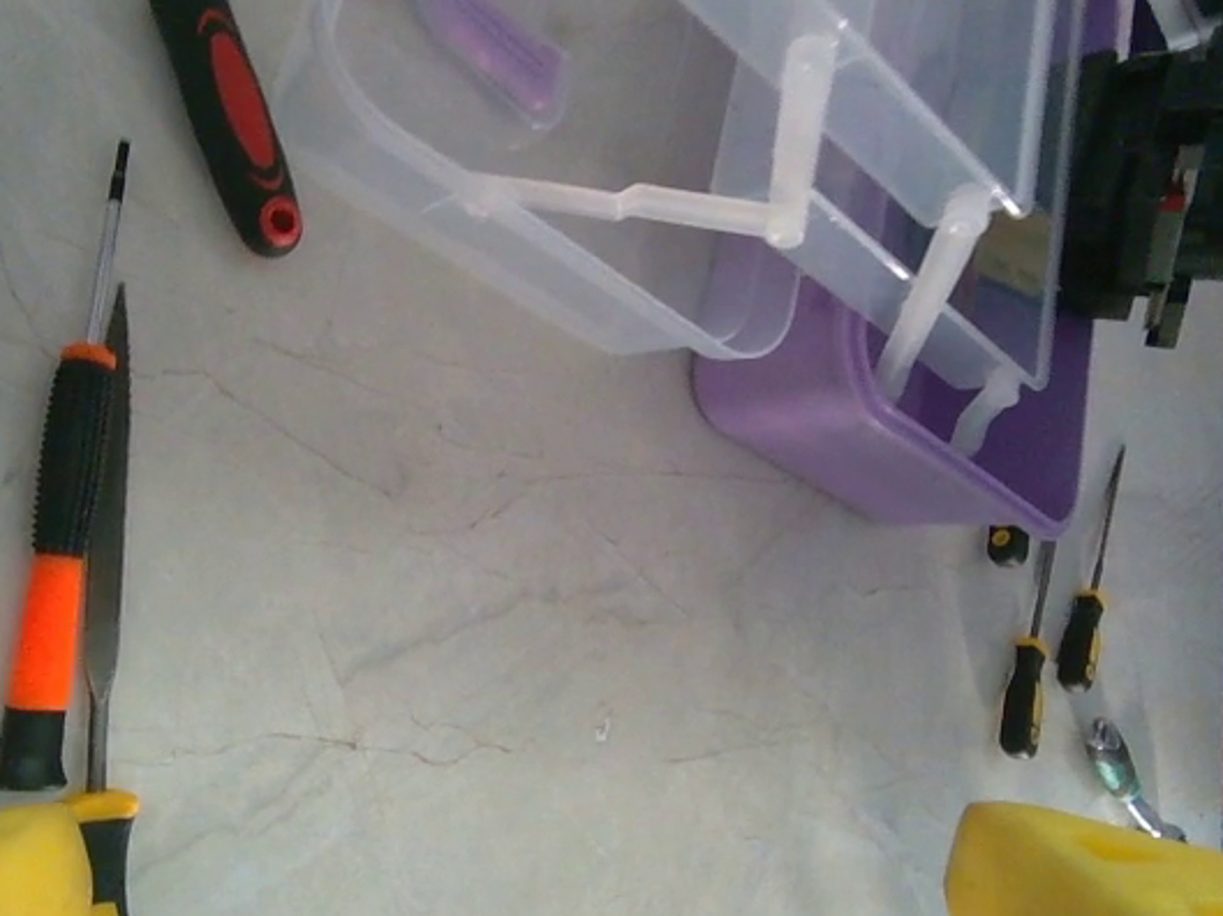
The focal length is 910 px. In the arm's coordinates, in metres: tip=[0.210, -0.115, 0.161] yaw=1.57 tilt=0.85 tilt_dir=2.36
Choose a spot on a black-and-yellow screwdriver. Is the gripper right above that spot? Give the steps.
Black-and-yellow screwdriver: pixel (1023, 702)
Spot straight below the gripper: (119, 722)
Error right in the image ~ 0.409 m
Error up in the image ~ -0.023 m (measured in the arm's xy plane; from this camera angle, the point appears above the landing spot)
Image right, in the arm's axes = (cos(yaw), sin(yaw)) = (cos(1.57), sin(1.57)) = (0.001, 1.000)
Image up, in the arm's axes = (-sin(yaw), cos(yaw)) = (-1.000, 0.001)
Move = error right * image right + error up * image up = 0.409 * (0.001, 1.000) + (-0.023) * (-1.000, 0.001) = (0.023, 0.409) m
New position = tip + move = (0.210, -0.115) + (0.023, 0.409) = (0.233, 0.294) m
Distance to move = sqrt(0.023**2 + 0.409**2) = 0.410 m
Lined up (within 0.02 m)? 0.410 >= 0.02, so no
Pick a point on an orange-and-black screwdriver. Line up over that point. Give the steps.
Orange-and-black screwdriver: pixel (72, 447)
Spot straight below the gripper: (119, 722)
Error right in the image ~ -0.015 m
Error up in the image ~ 0.060 m
Image right, in the arm's axes = (cos(yaw), sin(yaw)) = (cos(1.57), sin(1.57)) = (0.001, 1.000)
Image up, in the arm's axes = (-sin(yaw), cos(yaw)) = (-1.000, 0.001)
Move = error right * image right + error up * image up = -0.015 * (0.001, 1.000) + 0.060 * (-1.000, 0.001) = (-0.060, -0.015) m
New position = tip + move = (0.210, -0.115) + (-0.060, -0.015) = (0.150, -0.130) m
Distance to move = sqrt((-0.060)**2 + (-0.015)**2) = 0.062 m
Lined up to begin with (within 0.02 m)? 0.062 >= 0.02, so no
